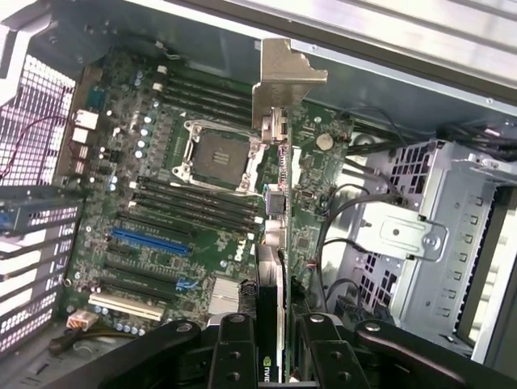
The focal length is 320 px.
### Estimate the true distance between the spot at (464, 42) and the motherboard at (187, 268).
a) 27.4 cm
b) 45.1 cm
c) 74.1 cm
b)

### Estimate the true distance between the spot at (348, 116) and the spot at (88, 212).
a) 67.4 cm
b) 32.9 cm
b)

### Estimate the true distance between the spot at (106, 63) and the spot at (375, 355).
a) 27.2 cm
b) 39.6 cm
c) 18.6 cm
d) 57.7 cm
b)

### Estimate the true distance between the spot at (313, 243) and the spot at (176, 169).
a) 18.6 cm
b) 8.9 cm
a)

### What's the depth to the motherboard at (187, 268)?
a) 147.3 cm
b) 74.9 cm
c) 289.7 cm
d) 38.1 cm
d)

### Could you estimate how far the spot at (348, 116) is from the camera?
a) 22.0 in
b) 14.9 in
b)

